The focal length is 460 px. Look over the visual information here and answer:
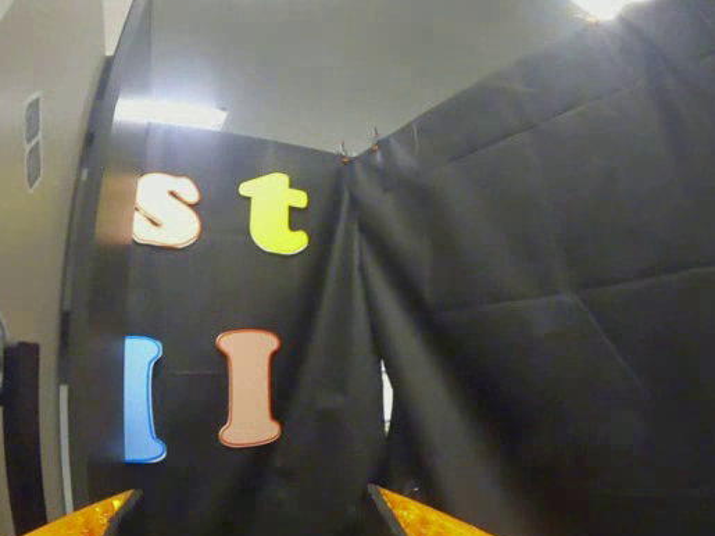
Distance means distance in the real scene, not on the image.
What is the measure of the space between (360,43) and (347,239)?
43.45 inches

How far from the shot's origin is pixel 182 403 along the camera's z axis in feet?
2.763

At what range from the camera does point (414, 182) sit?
3.459 feet

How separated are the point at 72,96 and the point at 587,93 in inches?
32.10

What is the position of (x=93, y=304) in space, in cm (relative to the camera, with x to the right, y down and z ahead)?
(-21.5, 3.1, 31.7)

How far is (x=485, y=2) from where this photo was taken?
164.3 centimetres

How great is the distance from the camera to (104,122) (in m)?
0.334

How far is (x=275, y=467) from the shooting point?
947 mm

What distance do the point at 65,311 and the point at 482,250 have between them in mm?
730

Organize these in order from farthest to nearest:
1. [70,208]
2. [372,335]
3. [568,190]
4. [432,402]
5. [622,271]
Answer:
[372,335] > [432,402] > [568,190] > [622,271] > [70,208]

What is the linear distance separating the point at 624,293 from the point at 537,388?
0.748ft

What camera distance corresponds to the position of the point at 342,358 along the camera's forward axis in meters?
1.063

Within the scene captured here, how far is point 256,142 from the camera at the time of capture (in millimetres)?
1228

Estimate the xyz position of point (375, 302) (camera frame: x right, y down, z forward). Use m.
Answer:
(0.046, 0.094, 1.098)

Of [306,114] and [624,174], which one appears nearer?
[624,174]

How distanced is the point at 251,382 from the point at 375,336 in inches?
12.97

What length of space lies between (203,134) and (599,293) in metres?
1.052

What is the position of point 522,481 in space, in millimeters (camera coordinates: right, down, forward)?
(314, 404, 664)

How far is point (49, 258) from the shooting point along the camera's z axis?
0.824 feet

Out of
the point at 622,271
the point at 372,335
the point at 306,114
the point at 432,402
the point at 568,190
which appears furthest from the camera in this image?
the point at 306,114

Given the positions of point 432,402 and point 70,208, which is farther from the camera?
point 432,402

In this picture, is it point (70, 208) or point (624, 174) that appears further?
point (624, 174)

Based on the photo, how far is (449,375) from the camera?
2.851ft
